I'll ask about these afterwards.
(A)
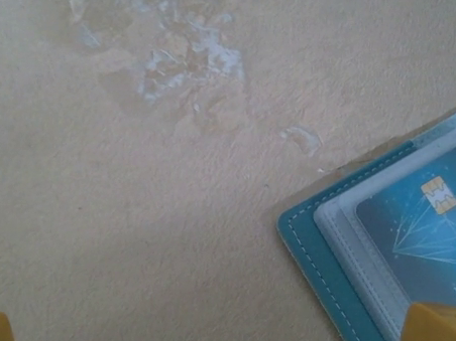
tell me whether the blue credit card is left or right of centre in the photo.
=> right
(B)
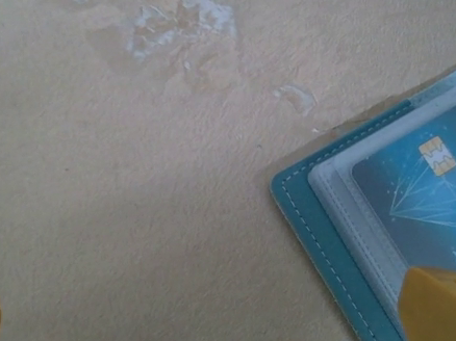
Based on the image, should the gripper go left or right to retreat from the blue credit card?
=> left
